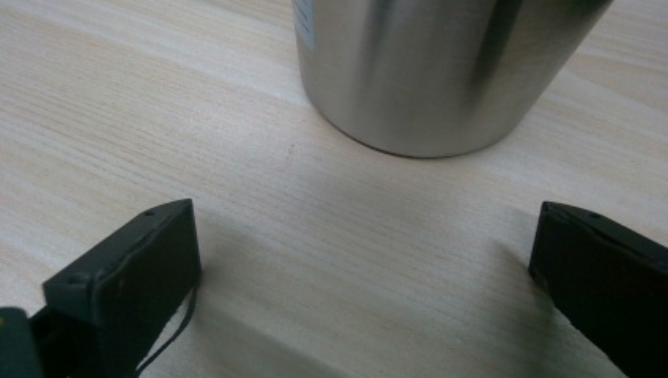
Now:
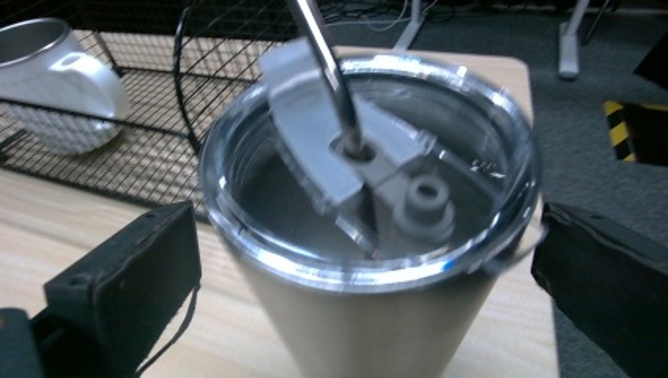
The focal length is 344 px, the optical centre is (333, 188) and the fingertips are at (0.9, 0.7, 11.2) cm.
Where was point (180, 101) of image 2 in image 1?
out of view
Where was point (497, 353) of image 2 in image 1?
[616, 100]
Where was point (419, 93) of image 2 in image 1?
out of view
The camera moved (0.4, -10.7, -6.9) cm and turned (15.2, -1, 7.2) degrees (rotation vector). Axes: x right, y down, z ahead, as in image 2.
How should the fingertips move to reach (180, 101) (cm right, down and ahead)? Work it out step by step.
Same point in image 1: out of view, so can't triangulate
Depth by eye: about 19.3 cm
Right of the camera = (x - centre x) * depth / focal length = (180 - 333) * 19.3 / 344 = -8.6 cm
Down from the camera = (y - centre y) * depth / focal length = (101 - 188) * 19.3 / 344 = -4.9 cm
Offset = (right, down, depth) - fingertips = (-8.6, -4.9, 19.3) - (0.9, 0.7, 11.2) = (-9.5, -5.6, 8.1) cm
Is that point where the fingertips would close? no
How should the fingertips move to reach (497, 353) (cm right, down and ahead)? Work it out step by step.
Same point in image 1: (616, 100)
Lens distortion: small
With the camera's turn undone = (616, 100) rotated by (-15.2, 1, -7.2) degrees = (606, 159)
Parallax in y = 159 - 353 = -194 px
Pixels from centre = 159 - 188 = -29 px
Depth = (focal length * move down - pixels from centre * move ahead) / parallax = (344 * (-10.7) - (-29) * (-6.9)) / (-194) = (-3680.8 - 200.1) / (-194) = -3880.9 / (-194) = 20.0 cm
Right of the camera = (x - centre x) * depth / focal length = (497 - 333) * 20.0 / 344 = 9.5 cm
Down from the camera = (y - centre y) * depth / focal length = (353 - 188) * 20.0 / 344 = 9.6 cm
Offset = (right, down, depth) - fingertips = (9.5, 9.6, 20.0) - (0.9, 0.7, 11.2) = (8.6, 8.9, 8.8) cm
Is that point where the fingertips would close? no
